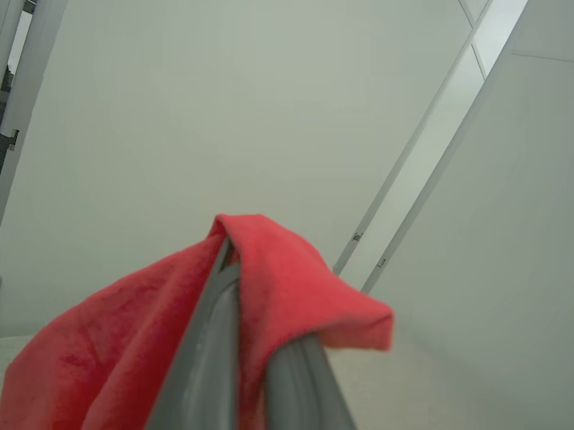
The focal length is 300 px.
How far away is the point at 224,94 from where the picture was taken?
1.872 feet

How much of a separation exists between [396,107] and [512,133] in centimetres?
32.6

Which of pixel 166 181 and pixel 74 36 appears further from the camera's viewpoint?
pixel 166 181

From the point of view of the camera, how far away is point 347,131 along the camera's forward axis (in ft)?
2.850

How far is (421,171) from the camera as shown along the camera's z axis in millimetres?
1073

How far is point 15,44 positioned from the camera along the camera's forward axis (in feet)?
1.115

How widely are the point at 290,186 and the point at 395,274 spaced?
515mm

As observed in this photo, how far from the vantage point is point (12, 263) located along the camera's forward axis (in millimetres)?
458

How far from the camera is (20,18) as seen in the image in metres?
0.331

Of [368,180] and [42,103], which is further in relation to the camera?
[368,180]

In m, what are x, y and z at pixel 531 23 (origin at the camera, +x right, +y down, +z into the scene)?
(0.726, -0.570, 0.897)

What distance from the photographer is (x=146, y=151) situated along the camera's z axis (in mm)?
523

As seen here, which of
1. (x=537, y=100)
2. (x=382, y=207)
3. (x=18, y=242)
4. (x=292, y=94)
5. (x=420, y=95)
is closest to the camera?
(x=18, y=242)

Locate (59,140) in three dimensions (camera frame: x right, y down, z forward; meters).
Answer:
(-0.365, -0.121, 0.423)

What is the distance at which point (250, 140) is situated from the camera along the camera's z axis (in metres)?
0.663

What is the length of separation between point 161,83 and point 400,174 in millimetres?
900

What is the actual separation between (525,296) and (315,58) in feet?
2.603

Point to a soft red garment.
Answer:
(112, 334)
